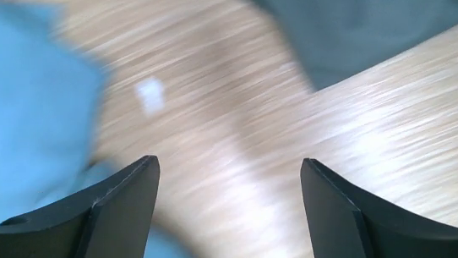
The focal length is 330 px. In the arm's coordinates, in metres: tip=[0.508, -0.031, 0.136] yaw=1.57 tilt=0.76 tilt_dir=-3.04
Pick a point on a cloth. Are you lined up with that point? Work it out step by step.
Cloth: pixel (35, 90)
Spot straight below the gripper: (244, 128)
Offset right in the picture ≈ -0.169 m
Offset up in the picture ≈ 0.029 m
Picture right, in the arm's axes = (cos(yaw), sin(yaw)) = (cos(1.57), sin(1.57)) = (0.001, 1.000)
Picture up, in the arm's axes = (-sin(yaw), cos(yaw)) = (-1.000, 0.001)
Move = offset right * picture right + offset up * picture up = -0.169 * (0.001, 1.000) + 0.029 * (-1.000, 0.001) = (-0.029, -0.169) m
New position = tip + move = (0.508, -0.031) + (-0.029, -0.169) = (0.479, -0.200) m
Distance to move = sqrt((-0.029)^2 + (-0.169)^2) = 0.171 m
Lined up (within 0.02 m)? 0.171 >= 0.02, so no
